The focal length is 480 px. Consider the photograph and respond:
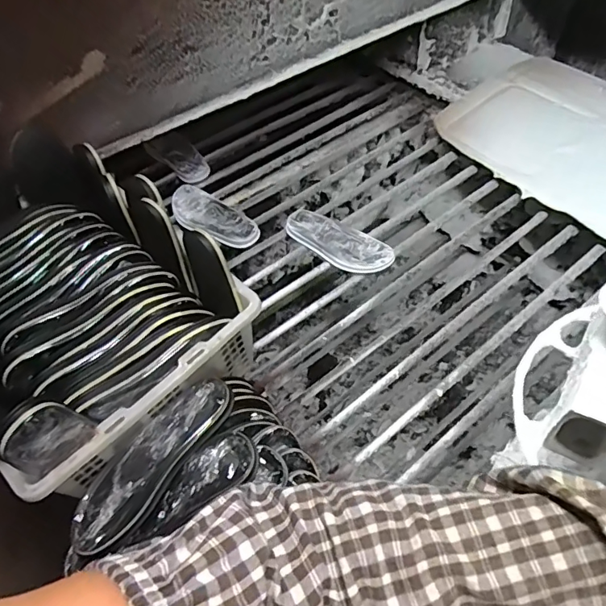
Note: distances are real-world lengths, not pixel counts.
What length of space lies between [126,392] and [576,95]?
3.947 ft

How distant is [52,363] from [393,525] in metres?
0.469

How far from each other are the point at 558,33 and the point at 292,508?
1.873m

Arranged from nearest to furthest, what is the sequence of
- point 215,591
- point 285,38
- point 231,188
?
point 215,591 < point 285,38 < point 231,188

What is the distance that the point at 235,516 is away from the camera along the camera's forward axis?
0.862 feet

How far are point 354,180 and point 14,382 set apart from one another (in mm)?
961

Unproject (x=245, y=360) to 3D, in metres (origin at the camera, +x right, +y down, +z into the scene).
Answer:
(-0.088, 0.088, 0.730)

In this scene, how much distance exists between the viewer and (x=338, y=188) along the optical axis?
126.1 cm

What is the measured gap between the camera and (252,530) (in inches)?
10.13

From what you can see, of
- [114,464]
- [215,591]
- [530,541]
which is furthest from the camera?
[114,464]

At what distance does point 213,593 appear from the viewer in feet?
0.741

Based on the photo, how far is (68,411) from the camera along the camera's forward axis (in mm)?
502

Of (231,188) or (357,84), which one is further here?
(357,84)

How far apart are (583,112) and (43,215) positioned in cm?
115.8

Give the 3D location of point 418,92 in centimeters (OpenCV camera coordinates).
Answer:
(32.8, -59.8, 135.3)

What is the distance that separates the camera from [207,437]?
581mm

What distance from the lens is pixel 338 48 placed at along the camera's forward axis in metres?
1.059

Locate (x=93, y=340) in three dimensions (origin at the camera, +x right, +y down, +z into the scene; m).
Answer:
(-0.266, 0.048, 0.606)

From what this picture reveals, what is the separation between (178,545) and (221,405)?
1.123 ft

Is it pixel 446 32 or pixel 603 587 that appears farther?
pixel 446 32

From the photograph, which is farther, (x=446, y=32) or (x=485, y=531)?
(x=446, y=32)

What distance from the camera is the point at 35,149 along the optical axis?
78.8 centimetres

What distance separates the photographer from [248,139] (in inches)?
50.04
